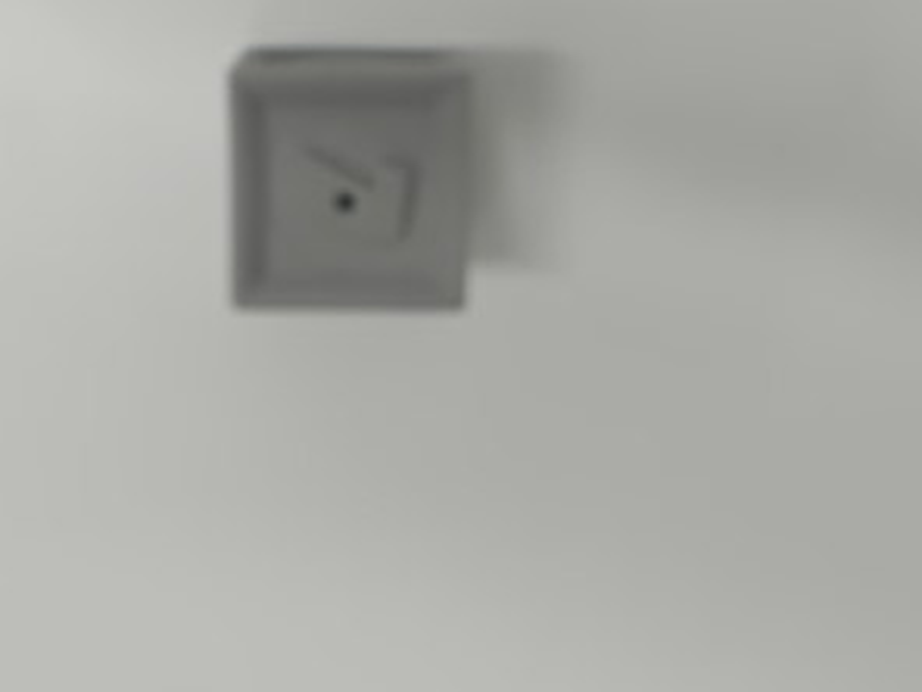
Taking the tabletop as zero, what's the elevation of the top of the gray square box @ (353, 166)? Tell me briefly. It reaches 5.6 centimetres.
